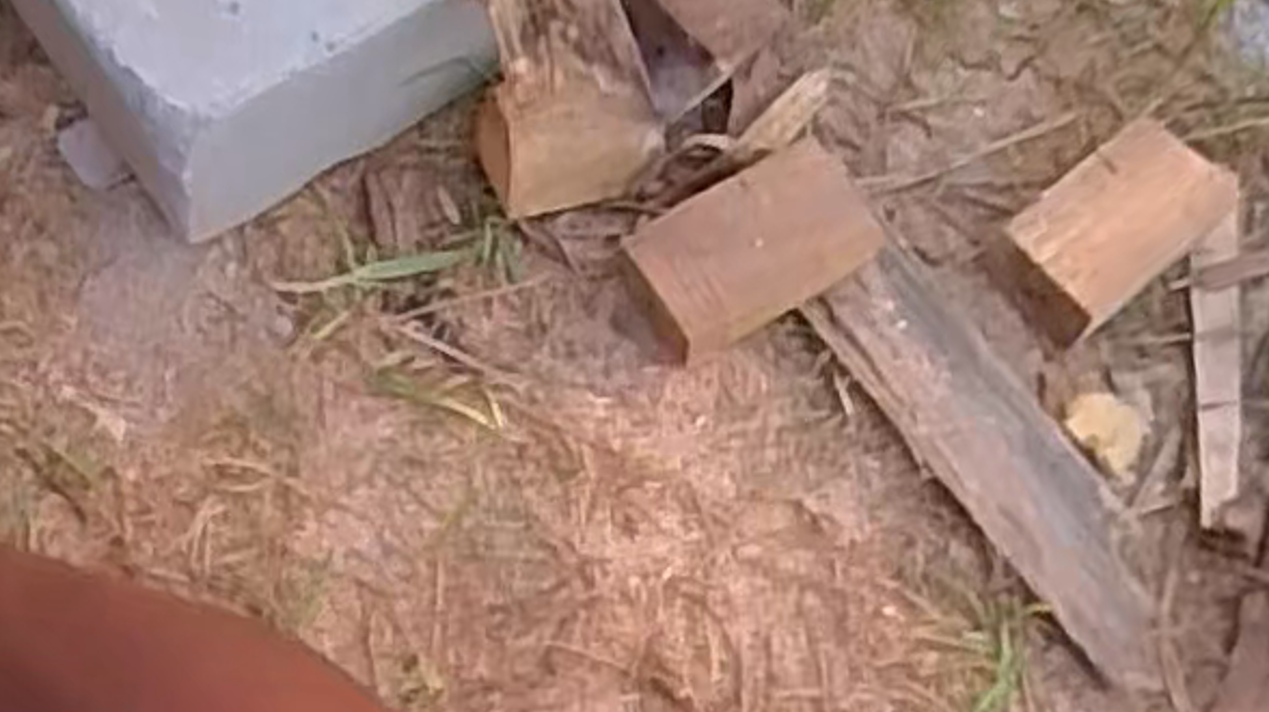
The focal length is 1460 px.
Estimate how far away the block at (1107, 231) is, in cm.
66.7
